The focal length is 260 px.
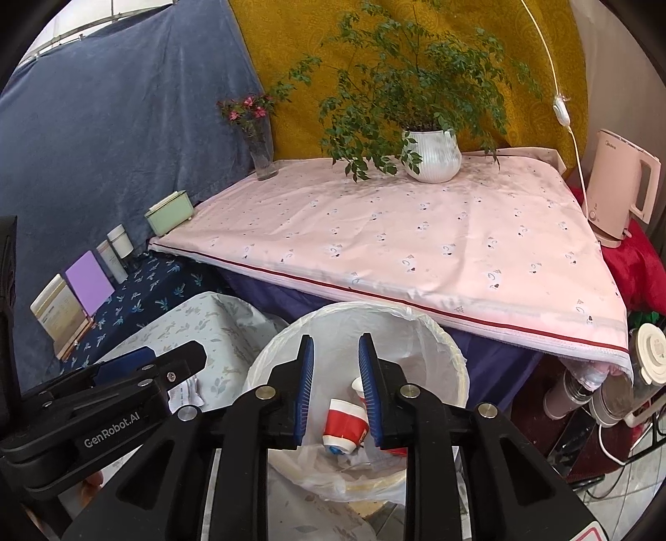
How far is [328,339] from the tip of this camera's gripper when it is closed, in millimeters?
256

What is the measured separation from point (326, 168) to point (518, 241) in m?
0.758

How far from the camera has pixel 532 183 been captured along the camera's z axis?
480 millimetres

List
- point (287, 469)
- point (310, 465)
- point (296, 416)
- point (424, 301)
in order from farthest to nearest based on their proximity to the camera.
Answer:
point (424, 301) > point (310, 465) > point (287, 469) > point (296, 416)

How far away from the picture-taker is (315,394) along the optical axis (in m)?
0.404

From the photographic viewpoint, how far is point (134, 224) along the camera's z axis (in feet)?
2.708

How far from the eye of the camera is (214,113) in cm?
90.1

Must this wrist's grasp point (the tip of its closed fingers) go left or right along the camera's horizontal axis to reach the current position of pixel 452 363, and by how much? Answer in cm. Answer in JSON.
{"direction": "right", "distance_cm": 12.6}

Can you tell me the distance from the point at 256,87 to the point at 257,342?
40.20 inches

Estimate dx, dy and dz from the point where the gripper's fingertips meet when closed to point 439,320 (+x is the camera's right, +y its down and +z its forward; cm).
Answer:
(12.8, 1.4, 16.9)

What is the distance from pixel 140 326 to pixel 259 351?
44.6 centimetres

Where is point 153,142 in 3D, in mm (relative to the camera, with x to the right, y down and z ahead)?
(-754, -573, 759)

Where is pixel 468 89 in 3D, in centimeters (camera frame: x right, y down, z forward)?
(33.4, -47.8, 44.9)

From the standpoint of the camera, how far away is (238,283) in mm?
874

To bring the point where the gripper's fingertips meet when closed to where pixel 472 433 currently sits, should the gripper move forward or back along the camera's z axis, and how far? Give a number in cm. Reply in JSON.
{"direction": "back", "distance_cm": 6.7}

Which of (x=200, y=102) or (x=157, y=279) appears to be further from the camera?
(x=200, y=102)

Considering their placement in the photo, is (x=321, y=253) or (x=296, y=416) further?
(x=321, y=253)

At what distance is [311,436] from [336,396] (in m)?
0.087

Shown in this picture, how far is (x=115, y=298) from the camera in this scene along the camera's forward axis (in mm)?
709

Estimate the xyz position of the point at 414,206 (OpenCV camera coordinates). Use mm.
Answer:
(165, -153, 505)

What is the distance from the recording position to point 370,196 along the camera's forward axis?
594 mm

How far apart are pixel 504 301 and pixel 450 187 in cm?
38.3

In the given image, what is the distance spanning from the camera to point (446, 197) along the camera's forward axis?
1.663ft

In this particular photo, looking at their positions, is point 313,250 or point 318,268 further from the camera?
point 313,250

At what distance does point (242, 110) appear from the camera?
0.828 meters

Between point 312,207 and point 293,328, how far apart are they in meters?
0.365

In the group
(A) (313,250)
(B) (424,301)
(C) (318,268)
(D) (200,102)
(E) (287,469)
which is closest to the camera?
(E) (287,469)
